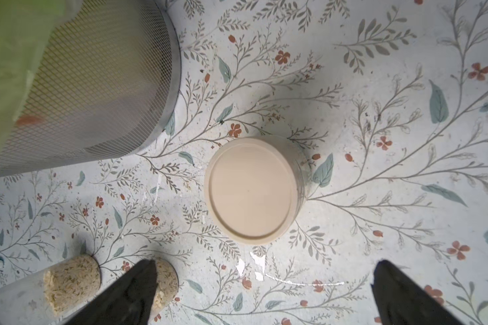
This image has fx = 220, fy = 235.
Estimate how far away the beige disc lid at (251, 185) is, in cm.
17.0
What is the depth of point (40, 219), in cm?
37.9
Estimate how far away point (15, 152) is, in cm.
17.3
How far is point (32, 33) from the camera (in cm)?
12.2
